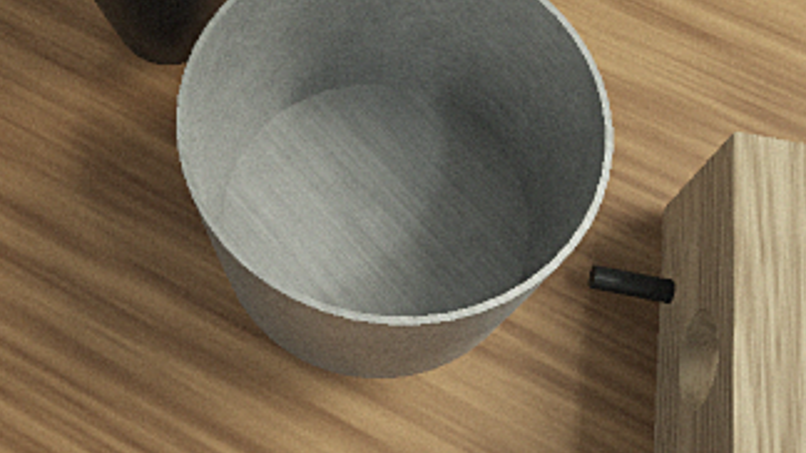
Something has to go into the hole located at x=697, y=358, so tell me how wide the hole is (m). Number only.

0.03

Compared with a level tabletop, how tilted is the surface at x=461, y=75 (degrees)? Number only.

87

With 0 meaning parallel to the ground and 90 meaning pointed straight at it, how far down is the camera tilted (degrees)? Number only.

68

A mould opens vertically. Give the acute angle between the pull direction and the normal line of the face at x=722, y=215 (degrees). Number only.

88

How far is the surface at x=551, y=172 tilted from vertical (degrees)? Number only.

3

